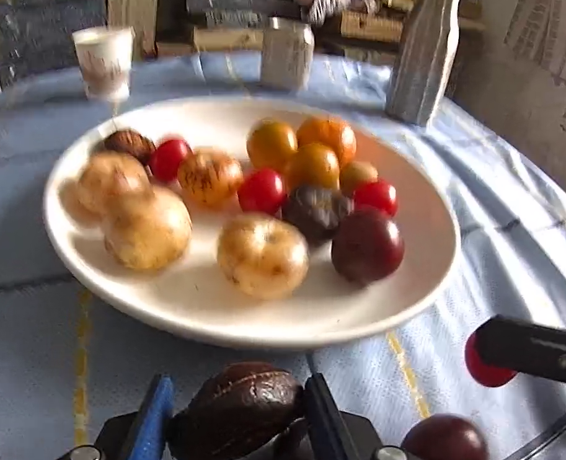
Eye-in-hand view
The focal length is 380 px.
- Compare the wrinkled dark brown fruit seen at (x=240, y=419) with the spot at (x=315, y=79): which one is closer to the camera?
- the wrinkled dark brown fruit seen at (x=240, y=419)
- Given the spot at (x=92, y=318) and the spot at (x=361, y=202), return the one closer to the camera.
- the spot at (x=92, y=318)
- For this image, determine the depth of the spot at (x=503, y=445).
- around 0.148m
- What's the depth to the spot at (x=278, y=227)?
- around 0.186m
- Can you tell how far the spot at (x=335, y=31) is from the camera?
- around 1.215m
- Give me the range from the camera to the spot at (x=553, y=164).
- around 1.237m
